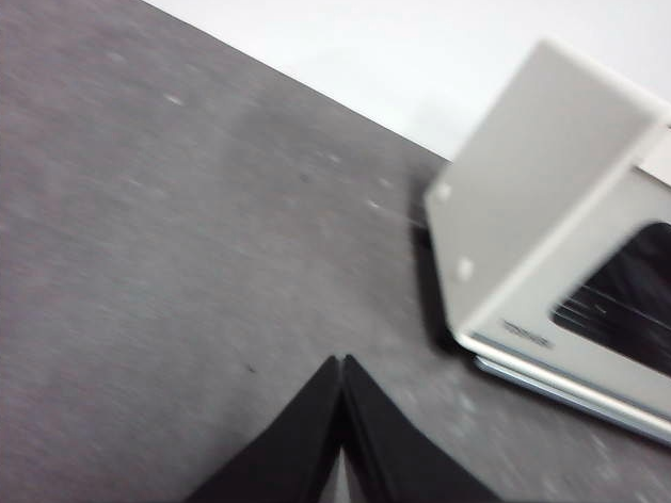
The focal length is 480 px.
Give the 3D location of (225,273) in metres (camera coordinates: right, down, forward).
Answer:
(-0.071, 0.014, 0.313)

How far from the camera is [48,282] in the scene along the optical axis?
246 millimetres

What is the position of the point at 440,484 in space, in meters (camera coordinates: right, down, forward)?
(0.014, 0.032, 0.067)

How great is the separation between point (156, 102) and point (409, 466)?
44.2 cm

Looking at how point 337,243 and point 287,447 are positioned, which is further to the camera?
point 337,243

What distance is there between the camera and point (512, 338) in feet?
1.065

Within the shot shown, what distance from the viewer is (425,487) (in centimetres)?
6.7

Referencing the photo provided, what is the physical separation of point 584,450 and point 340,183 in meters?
0.315

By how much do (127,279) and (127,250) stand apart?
0.024m

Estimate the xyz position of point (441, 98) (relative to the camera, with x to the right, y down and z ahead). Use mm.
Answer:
(153, -222, 702)

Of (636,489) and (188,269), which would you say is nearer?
(188,269)

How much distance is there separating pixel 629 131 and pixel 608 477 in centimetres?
24.2

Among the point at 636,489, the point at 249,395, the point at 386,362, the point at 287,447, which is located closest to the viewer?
the point at 287,447

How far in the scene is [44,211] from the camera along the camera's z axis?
0.919ft

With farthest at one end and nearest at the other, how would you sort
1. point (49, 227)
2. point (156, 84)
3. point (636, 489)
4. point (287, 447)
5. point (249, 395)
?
point (156, 84) > point (636, 489) > point (49, 227) > point (249, 395) > point (287, 447)

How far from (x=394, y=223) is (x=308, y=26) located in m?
0.329

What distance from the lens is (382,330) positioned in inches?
13.54

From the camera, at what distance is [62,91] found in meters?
0.385

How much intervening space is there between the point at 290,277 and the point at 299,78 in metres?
0.434

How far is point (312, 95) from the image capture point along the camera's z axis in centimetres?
67.8

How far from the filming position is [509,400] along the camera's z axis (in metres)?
0.353

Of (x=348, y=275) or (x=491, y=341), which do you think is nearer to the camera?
(x=491, y=341)

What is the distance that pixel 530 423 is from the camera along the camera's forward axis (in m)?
0.343
